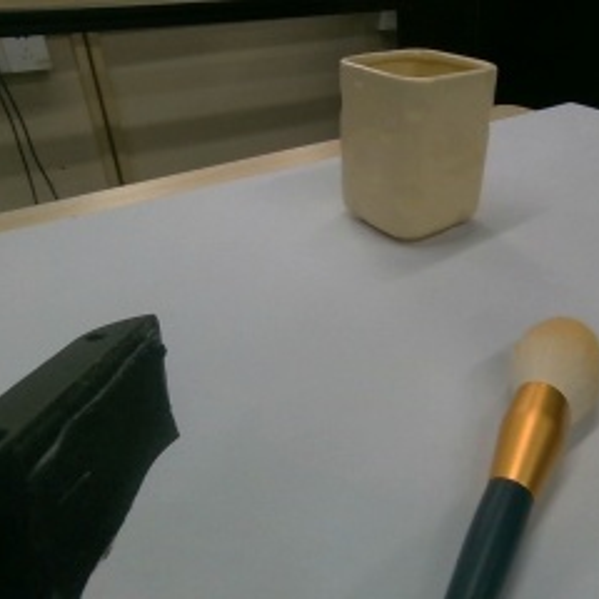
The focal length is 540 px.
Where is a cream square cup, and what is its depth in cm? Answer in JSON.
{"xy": [418, 93], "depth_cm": 30.9}
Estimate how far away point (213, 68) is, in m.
1.475
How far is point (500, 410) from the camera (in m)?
0.241
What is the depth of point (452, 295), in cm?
31.8
